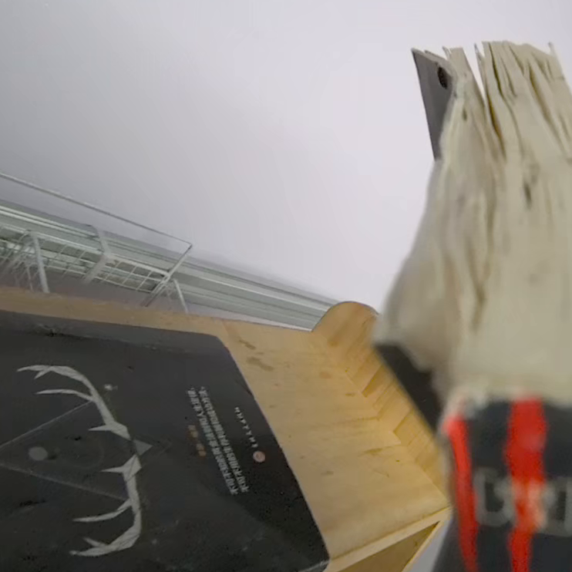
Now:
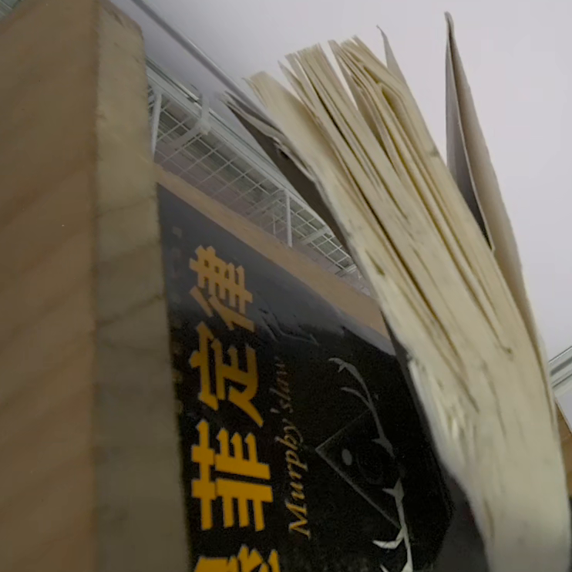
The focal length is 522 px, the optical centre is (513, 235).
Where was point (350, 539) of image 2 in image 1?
[30, 525]
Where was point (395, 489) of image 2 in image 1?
[126, 465]
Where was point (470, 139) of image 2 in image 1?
moved
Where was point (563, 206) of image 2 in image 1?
[380, 156]
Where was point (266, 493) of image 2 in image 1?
out of view
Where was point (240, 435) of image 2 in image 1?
out of view
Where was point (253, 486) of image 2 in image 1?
out of view
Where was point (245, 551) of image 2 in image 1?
out of view
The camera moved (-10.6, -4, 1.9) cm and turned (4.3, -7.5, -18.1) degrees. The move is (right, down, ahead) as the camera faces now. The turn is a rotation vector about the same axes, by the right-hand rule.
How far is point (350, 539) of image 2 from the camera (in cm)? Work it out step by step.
Match in image 1: (30, 525)
Lens distortion: small, but non-square pixels can throw off triangulation
Depth: about 17.1 cm
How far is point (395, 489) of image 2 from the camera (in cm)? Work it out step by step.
Match in image 1: (126, 465)
Lens distortion: small, but non-square pixels can throw off triangulation
Depth: about 21.2 cm
